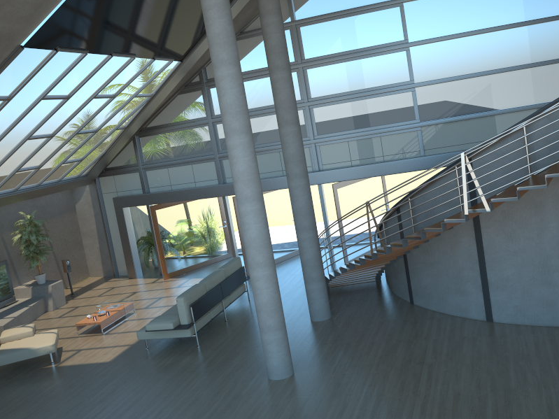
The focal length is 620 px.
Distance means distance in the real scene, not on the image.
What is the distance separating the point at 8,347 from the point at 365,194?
8374 mm

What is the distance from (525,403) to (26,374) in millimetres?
8153

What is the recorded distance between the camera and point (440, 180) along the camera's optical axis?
964 centimetres

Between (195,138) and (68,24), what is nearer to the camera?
(68,24)

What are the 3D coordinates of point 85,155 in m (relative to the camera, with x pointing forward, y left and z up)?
(15.29, 4.75, 1.32)

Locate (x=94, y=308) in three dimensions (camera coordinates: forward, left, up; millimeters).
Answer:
(14688, 4328, -2301)

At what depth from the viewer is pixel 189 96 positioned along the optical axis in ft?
50.8

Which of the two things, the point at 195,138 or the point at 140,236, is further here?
the point at 140,236

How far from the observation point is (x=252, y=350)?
1010 centimetres

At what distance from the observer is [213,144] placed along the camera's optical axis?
1539cm

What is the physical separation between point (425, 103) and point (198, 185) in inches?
237

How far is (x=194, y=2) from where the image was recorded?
451 inches

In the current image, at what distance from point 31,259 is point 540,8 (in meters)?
13.0

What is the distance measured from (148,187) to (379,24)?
734 cm

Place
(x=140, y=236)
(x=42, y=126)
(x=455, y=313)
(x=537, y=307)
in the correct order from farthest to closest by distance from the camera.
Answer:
1. (x=140, y=236)
2. (x=42, y=126)
3. (x=455, y=313)
4. (x=537, y=307)

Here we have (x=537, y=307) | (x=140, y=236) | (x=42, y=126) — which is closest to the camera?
(x=537, y=307)

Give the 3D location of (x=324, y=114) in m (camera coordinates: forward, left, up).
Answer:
(14.32, -1.06, 2.21)

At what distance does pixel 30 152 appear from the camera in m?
12.8

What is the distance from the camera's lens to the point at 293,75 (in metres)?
14.4

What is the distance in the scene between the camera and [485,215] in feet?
30.1

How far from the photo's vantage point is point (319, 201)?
26.3m

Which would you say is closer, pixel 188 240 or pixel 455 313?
pixel 455 313

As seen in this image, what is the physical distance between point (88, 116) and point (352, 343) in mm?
7417
